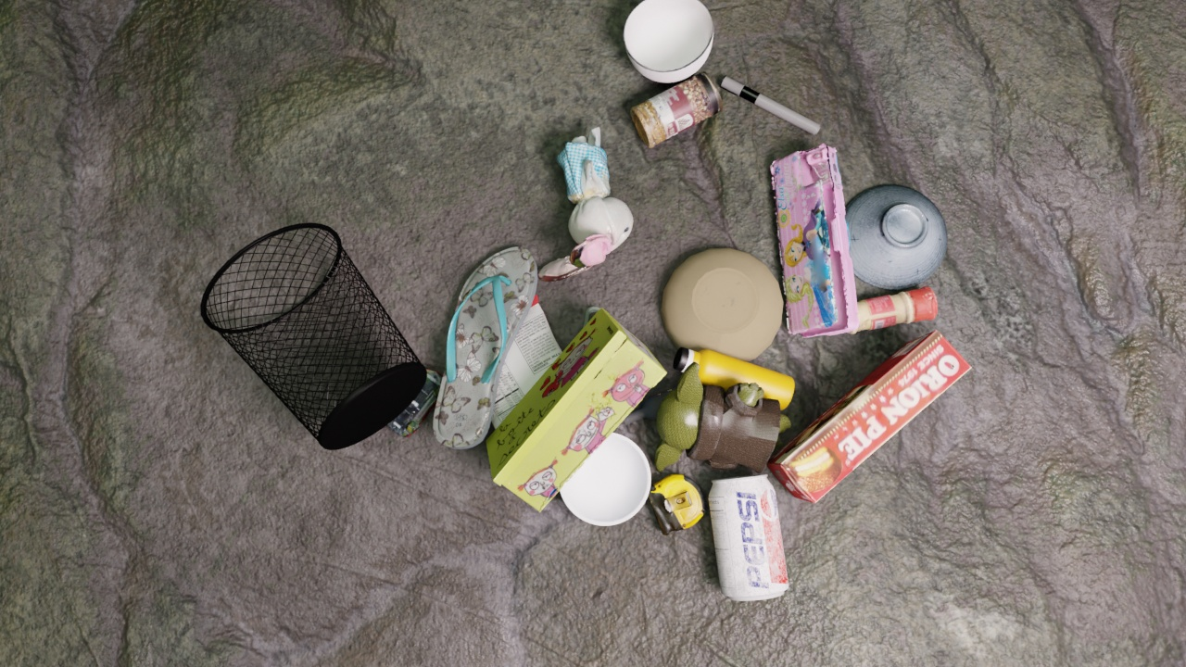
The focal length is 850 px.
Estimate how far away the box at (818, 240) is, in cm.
103.7
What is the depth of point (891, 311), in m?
1.017
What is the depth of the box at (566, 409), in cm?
98.2
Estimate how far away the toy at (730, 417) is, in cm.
99.3
